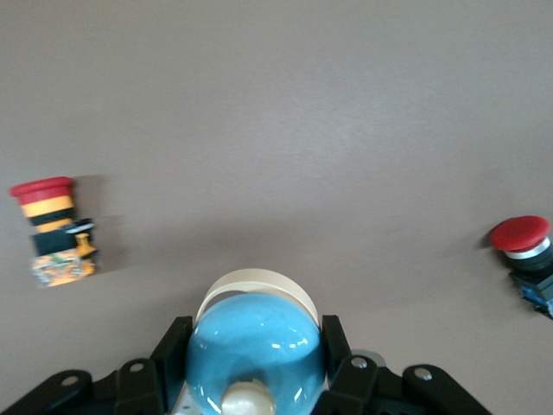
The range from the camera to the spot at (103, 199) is 26.4 centimeters.
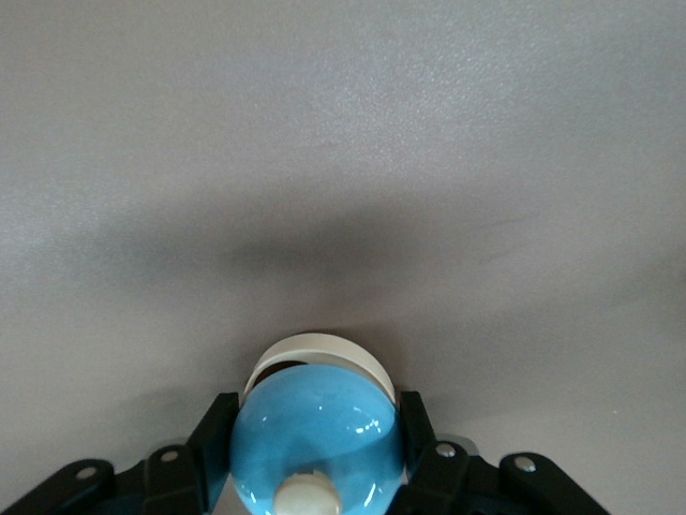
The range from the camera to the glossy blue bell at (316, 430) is 12.0 centimeters.
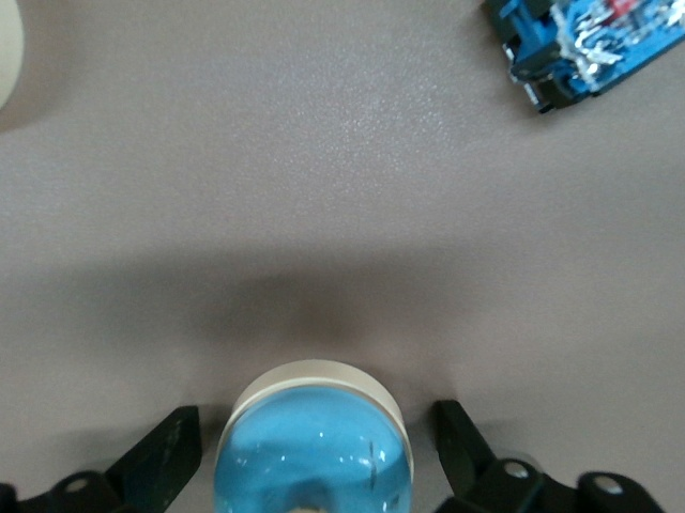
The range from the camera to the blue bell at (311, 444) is 11.4 centimeters.
